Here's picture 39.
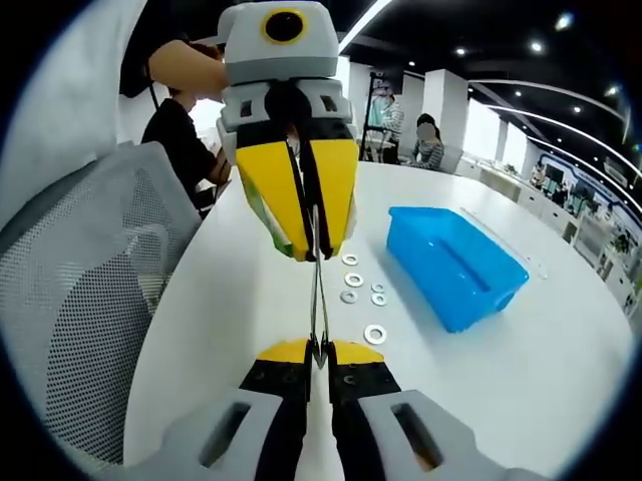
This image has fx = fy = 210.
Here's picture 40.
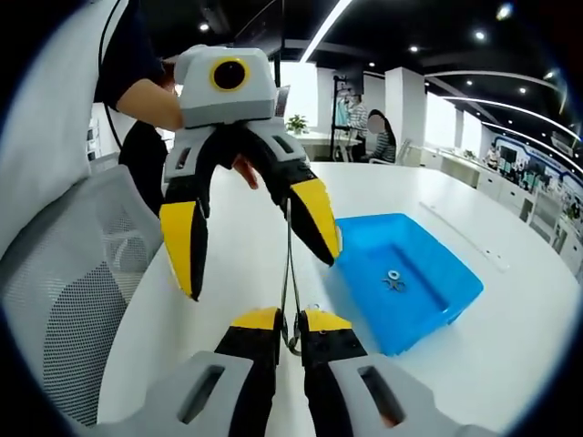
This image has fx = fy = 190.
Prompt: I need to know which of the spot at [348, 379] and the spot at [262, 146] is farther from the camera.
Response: spot at [262, 146]

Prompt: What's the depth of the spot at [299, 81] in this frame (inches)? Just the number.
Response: 139.6

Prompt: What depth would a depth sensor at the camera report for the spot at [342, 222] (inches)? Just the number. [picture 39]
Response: 2.7

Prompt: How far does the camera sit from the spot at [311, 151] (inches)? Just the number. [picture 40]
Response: 109.8

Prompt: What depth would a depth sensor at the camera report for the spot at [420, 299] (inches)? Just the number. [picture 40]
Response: 6.8

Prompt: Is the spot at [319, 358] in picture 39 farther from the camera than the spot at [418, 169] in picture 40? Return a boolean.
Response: false

